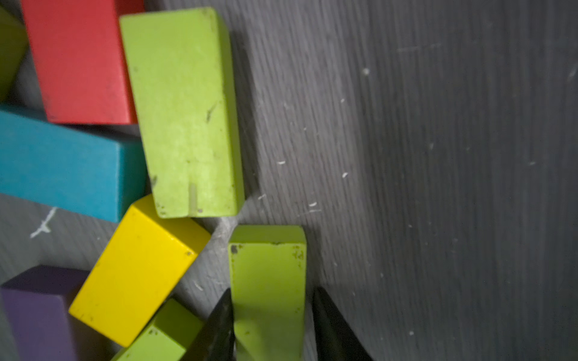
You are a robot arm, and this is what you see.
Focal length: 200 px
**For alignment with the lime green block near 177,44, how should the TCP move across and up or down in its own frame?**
left 3.0 cm / up 9.5 cm

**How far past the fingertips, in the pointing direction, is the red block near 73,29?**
0.9 cm

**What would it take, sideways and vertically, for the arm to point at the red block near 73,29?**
left 6.2 cm / up 9.9 cm

